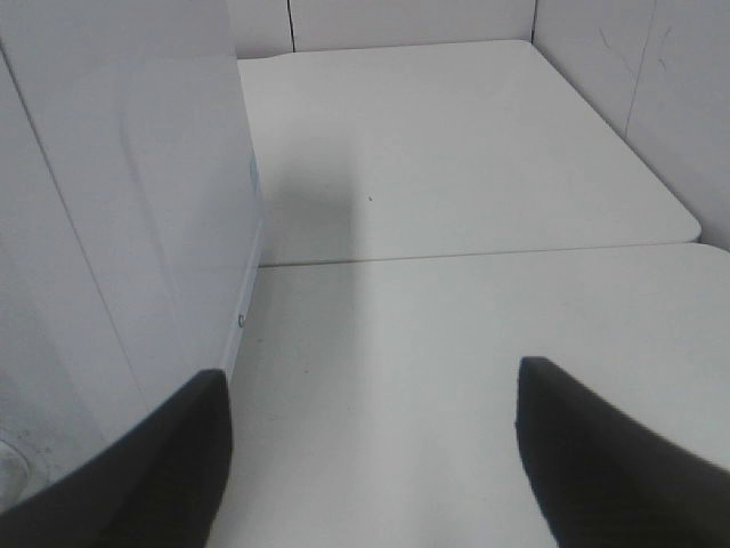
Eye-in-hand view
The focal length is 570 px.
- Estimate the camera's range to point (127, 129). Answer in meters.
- 0.207 m.
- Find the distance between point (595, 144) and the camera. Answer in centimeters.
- 60.9 cm.
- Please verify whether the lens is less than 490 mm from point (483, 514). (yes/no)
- Yes.
